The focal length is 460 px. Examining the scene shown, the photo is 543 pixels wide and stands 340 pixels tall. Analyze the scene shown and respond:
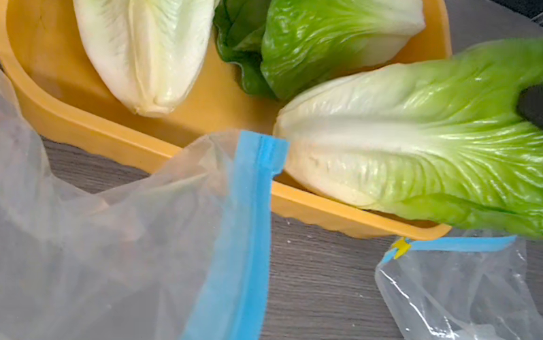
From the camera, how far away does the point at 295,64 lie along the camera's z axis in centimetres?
36.7

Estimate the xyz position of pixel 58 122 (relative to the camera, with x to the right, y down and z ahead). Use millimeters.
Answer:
(-113, -25, 227)

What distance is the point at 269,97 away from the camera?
0.390 meters

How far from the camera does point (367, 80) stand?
12.53 inches

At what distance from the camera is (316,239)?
39.4 centimetres

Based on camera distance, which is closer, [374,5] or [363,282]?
[374,5]

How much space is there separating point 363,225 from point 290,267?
0.207 ft

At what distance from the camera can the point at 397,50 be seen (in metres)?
0.418

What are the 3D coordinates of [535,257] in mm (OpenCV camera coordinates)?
(262, 90, 567)

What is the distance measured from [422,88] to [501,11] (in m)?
0.476

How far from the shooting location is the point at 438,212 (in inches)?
12.47

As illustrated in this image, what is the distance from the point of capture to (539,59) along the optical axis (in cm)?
29.7

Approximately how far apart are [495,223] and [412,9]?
172 mm

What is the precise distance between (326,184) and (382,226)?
51mm

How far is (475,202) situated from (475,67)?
0.233 feet

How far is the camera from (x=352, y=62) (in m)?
0.394

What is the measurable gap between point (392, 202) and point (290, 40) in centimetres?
12.6

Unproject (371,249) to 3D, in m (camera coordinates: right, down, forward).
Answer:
(0.080, 0.066, 0.429)

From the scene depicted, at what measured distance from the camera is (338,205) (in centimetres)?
33.1
